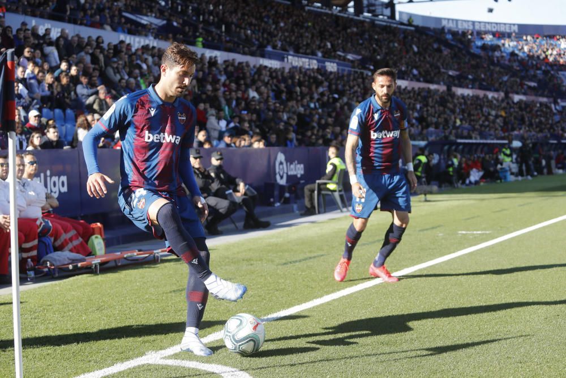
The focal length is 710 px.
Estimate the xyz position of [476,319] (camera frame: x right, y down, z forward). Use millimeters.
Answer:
(1563, 1049, 5758)

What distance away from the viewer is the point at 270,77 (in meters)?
27.1

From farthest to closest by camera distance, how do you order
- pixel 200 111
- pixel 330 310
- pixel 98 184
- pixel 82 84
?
1. pixel 200 111
2. pixel 82 84
3. pixel 330 310
4. pixel 98 184

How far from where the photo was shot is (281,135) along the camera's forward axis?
2211 cm

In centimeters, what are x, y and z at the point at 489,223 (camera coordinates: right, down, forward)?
(397, 66, 1374)

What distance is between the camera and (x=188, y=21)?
27.8 m

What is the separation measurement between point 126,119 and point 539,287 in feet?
14.6

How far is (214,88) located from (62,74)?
710 cm

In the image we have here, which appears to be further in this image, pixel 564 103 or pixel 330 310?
pixel 564 103

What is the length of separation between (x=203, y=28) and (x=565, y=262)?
21.8 metres

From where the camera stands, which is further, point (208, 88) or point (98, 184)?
point (208, 88)

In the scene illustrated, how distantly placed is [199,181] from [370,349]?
29.9 ft

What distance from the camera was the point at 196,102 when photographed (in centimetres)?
2152

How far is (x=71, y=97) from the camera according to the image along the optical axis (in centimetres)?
1578

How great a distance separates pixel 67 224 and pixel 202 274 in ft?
19.3

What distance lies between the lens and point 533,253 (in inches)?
376

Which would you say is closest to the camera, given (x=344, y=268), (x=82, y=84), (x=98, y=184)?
(x=98, y=184)

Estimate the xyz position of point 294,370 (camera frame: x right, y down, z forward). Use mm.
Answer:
(72, 1126, 4441)

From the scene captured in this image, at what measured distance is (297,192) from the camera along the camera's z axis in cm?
2012

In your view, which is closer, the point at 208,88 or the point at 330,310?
the point at 330,310

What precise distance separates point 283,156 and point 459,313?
13.4m

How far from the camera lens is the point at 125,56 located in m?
19.2

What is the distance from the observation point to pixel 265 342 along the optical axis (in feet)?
17.0
